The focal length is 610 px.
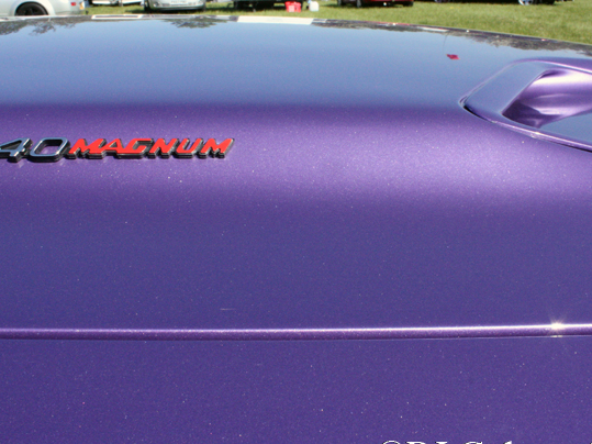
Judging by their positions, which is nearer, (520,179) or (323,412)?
(323,412)

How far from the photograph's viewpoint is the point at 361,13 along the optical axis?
52.6ft

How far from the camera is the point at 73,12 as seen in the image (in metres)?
14.8

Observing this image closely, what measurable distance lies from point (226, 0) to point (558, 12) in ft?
42.6

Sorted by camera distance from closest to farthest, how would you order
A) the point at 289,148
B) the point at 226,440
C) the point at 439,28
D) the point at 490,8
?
the point at 226,440, the point at 289,148, the point at 439,28, the point at 490,8

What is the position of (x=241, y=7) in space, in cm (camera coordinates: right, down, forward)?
(-178, -697, 1998)

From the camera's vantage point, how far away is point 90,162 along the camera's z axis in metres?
0.92

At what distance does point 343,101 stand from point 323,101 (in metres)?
0.03

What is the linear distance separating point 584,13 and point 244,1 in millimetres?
9269

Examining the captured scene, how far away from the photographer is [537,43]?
1.68 m

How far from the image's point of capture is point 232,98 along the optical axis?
3.35 ft

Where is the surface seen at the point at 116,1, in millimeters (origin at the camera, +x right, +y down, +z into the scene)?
(-6458, -7945, 22259)

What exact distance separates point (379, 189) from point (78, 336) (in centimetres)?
47

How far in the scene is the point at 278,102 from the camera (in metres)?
1.01

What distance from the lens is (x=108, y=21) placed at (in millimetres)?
1795

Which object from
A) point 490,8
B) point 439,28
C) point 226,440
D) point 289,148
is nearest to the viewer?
point 226,440

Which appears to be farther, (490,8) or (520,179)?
(490,8)

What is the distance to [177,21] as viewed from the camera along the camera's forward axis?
1818mm

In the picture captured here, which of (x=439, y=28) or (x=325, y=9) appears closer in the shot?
(x=439, y=28)

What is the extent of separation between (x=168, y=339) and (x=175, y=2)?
62.0 ft

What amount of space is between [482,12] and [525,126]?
16170mm

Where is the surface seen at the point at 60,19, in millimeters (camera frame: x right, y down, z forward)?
(-705, -608, 1851)

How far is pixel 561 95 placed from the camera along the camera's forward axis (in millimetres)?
1240
